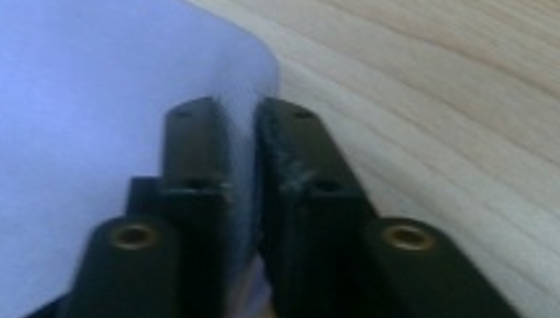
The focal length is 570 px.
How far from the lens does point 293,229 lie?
3.05 inches

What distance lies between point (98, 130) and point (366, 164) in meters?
0.063

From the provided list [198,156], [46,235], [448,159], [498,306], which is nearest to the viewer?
[498,306]

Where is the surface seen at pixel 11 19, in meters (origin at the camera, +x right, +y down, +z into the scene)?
(-0.073, -0.038, 0.144)

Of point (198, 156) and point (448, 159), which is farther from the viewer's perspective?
point (448, 159)

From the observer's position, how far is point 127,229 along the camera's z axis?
0.236 feet

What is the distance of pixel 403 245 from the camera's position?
0.239ft

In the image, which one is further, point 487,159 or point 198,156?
point 487,159

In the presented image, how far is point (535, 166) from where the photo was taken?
0.458 feet

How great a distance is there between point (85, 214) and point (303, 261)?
0.206 feet

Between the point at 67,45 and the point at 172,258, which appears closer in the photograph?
the point at 172,258

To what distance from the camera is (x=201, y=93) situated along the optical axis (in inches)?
5.09

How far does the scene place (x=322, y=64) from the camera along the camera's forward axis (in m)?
0.146

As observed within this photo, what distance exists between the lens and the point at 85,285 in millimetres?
61

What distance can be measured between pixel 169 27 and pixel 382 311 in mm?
98

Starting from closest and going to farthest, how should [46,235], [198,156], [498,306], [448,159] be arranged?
[498,306] < [198,156] < [46,235] < [448,159]

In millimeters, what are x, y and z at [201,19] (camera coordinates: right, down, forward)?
(-20, -35, 142)

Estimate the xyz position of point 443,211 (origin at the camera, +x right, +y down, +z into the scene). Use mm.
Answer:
(35, 11, 136)

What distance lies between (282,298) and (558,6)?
0.372ft

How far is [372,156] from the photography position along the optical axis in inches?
5.49

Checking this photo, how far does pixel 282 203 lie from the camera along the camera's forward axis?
0.081 meters

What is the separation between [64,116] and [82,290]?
82 mm
